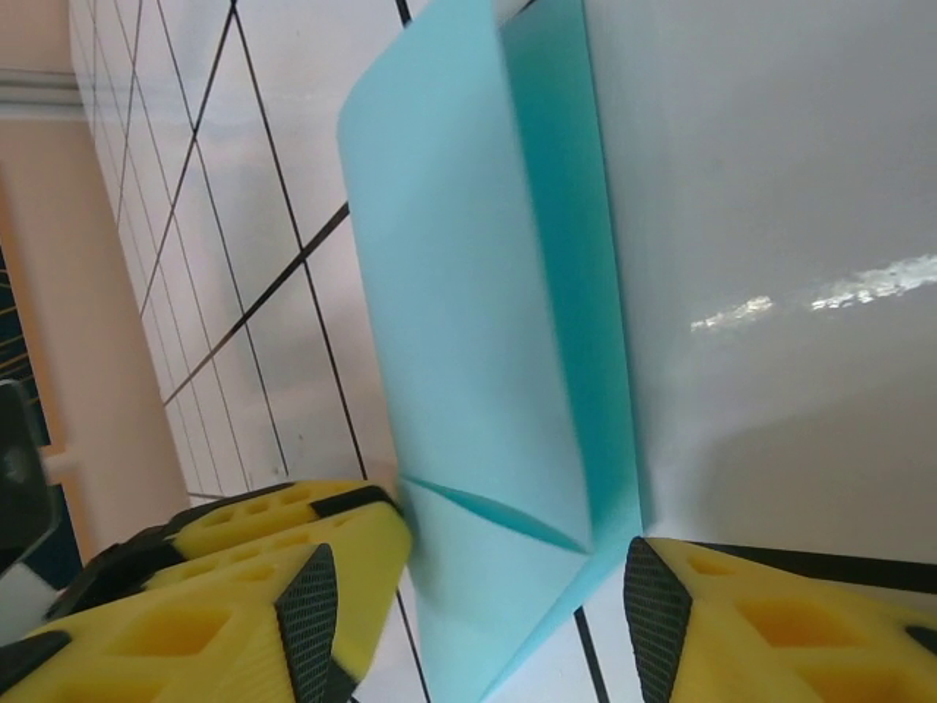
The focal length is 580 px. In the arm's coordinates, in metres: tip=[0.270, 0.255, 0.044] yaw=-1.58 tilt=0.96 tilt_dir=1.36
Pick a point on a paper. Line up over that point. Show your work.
Paper: pixel (469, 293)
Where the gripper would land: (585, 521)
Error right in the image ≈ -0.041 m
Error up in the image ≈ 0.036 m
Image right, in the arm's axes = (cos(yaw), sin(yaw)) = (cos(-1.58), sin(-1.58)) = (-0.009, -1.000)
Image up, in the arm's axes = (-sin(yaw), cos(yaw)) = (1.000, -0.009)
Move = error right · image right + error up · image up = -0.041 · (-0.009, -1.000) + 0.036 · (1.000, -0.009) = (0.036, 0.041) m
Target = tip + move = (0.270, 0.255) + (0.036, 0.041) = (0.306, 0.296) m
Length of the move = √(0.036² + 0.041²) = 0.055 m
Lined up before the move (within 0.02 m)? 0.055 ≥ 0.02, so no
